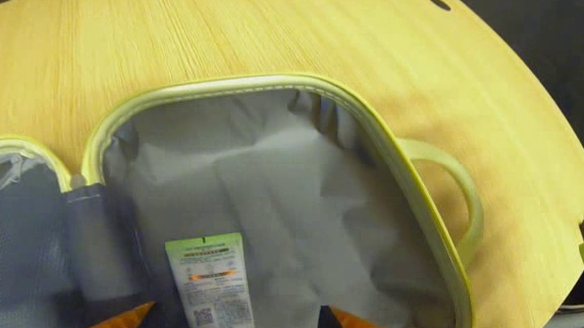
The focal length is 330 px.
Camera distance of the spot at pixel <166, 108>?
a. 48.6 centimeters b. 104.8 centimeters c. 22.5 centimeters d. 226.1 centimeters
c.
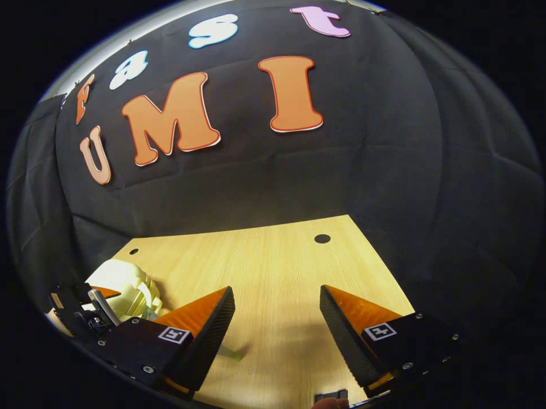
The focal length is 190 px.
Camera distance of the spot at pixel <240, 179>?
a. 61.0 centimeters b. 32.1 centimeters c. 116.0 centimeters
a.
